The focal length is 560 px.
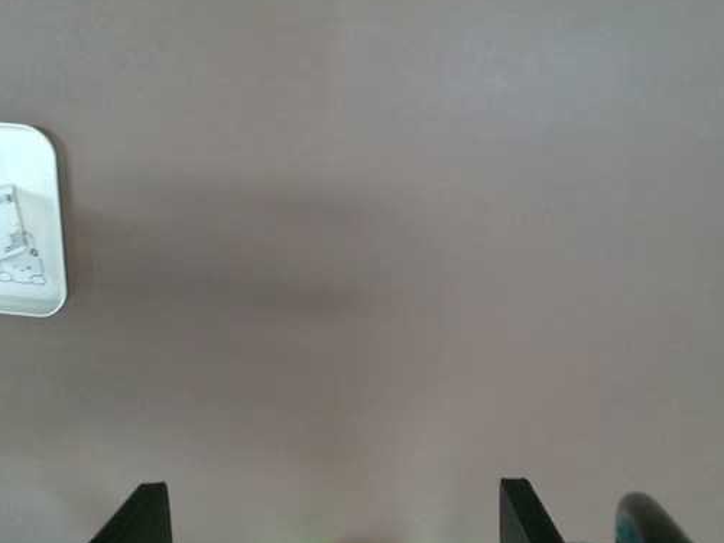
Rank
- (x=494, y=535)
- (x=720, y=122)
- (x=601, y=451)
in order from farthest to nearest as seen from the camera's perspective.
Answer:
(x=494, y=535) > (x=601, y=451) > (x=720, y=122)

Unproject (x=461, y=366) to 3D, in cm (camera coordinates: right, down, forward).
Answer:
(11.4, 10.9, 63.6)

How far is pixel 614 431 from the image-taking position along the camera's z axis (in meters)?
0.64

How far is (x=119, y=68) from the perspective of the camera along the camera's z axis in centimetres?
58.8

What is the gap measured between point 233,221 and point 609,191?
39.9cm

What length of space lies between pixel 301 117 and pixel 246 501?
0.48m

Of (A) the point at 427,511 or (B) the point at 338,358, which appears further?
(A) the point at 427,511

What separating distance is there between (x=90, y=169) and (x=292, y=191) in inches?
8.91

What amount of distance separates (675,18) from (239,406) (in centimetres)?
62.1

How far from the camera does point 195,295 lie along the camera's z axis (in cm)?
64.5

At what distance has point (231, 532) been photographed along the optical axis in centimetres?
72.8

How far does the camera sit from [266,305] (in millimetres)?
640

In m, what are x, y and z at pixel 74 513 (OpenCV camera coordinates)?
(-0.387, 0.326, 0.746)

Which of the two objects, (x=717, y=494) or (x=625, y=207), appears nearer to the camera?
(x=625, y=207)

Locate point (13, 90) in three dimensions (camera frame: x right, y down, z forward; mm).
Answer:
(-373, -194, 605)

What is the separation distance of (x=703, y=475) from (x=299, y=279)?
1.729 feet

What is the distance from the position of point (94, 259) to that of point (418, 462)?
45.1 cm

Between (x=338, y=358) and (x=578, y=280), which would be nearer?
(x=578, y=280)

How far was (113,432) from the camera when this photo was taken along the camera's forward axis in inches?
27.78

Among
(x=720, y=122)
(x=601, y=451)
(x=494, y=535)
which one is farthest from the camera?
(x=494, y=535)

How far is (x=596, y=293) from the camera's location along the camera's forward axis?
1.968 ft

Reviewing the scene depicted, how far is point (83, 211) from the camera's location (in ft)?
2.08

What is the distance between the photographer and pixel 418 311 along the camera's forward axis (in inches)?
24.58
